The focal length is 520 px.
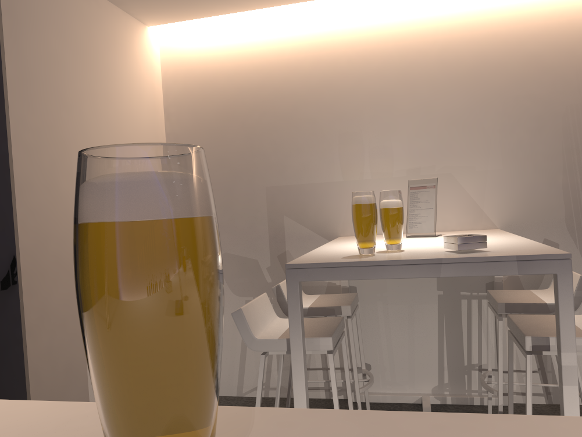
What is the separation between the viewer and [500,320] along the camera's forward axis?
8.68 ft

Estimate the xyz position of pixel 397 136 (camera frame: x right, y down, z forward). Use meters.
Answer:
(0.69, -0.53, 3.32)

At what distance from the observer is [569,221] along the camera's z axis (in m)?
3.11

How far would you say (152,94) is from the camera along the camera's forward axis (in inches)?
139

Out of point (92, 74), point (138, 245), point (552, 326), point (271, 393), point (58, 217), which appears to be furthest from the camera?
point (271, 393)

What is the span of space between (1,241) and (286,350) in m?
1.34

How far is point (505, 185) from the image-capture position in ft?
10.4

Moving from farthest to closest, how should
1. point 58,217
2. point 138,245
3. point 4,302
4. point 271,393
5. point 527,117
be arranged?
point 271,393, point 527,117, point 58,217, point 4,302, point 138,245

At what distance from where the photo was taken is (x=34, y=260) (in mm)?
2350

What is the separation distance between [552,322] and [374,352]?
141 cm

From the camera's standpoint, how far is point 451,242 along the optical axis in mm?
2003

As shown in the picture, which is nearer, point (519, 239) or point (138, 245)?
point (138, 245)

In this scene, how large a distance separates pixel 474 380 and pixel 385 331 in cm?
62

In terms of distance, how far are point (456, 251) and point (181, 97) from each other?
7.77 feet

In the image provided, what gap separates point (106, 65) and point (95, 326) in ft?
9.84

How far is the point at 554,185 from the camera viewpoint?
10.2 feet

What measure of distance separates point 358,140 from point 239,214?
0.95 metres

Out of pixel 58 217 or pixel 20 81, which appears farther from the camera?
pixel 58 217

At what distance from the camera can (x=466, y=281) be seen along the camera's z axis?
10.7ft

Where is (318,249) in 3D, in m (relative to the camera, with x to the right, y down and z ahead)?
(0.14, 0.15, 2.55)

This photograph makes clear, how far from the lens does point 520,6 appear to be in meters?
3.13

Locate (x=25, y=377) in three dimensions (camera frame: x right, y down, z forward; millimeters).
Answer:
(-1166, 699, 2260)

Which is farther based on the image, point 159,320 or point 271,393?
point 271,393
